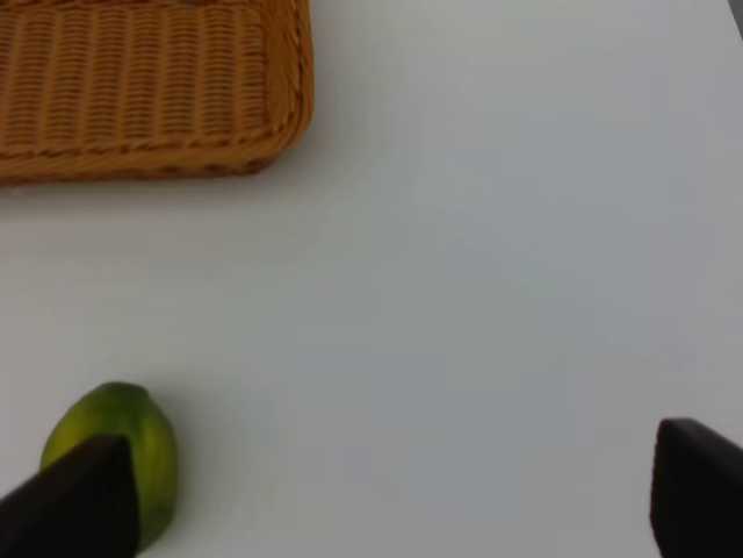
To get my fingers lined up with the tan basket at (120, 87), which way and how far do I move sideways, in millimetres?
Roughly 166 millimetres left.
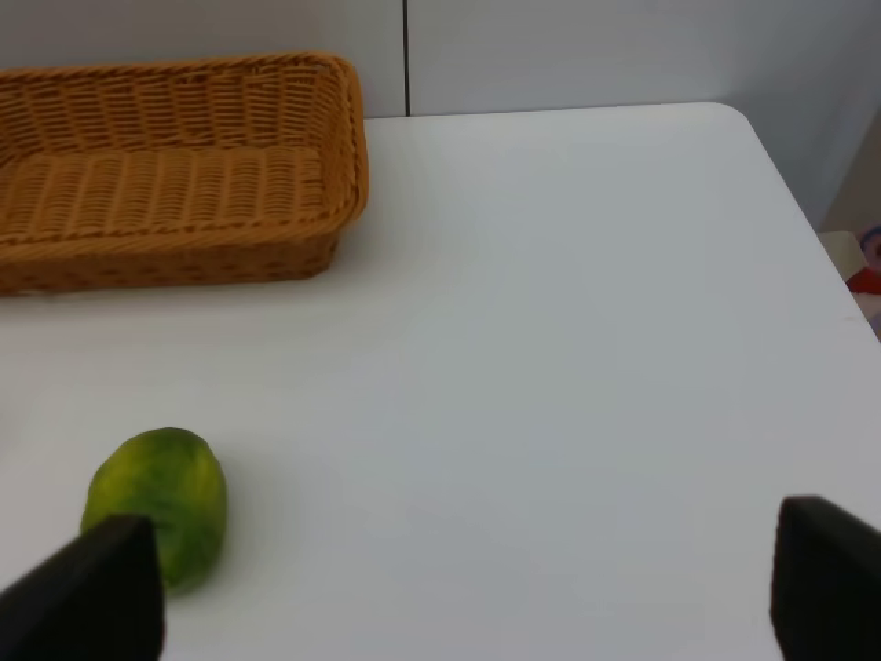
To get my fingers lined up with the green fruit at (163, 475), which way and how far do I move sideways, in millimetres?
Roughly 128 millimetres left.
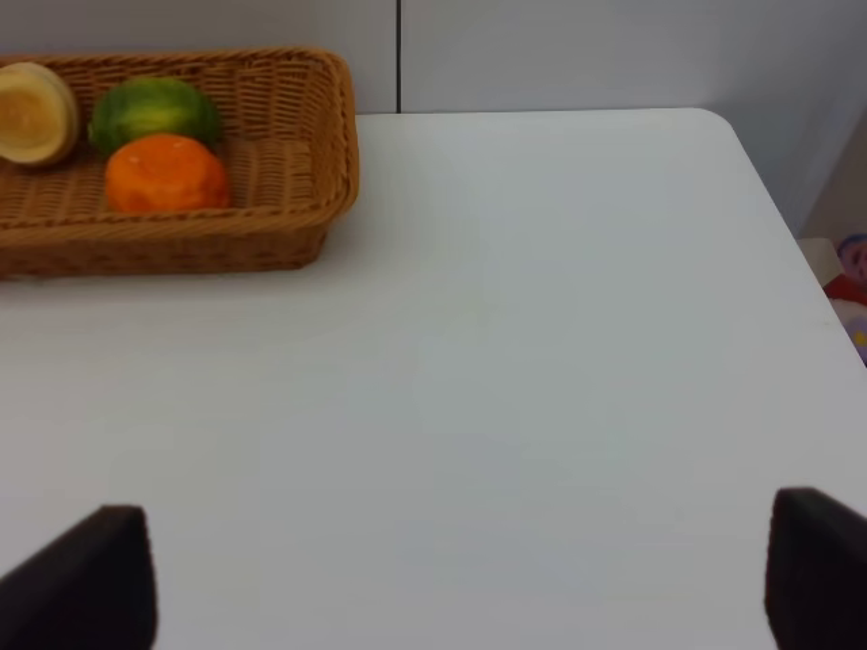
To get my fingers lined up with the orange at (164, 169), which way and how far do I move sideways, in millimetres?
Roughly 167 millimetres left.
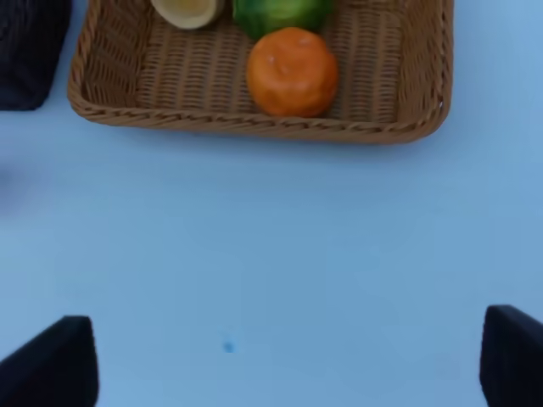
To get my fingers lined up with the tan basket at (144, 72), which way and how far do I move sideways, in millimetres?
Roughly 119 millimetres left.
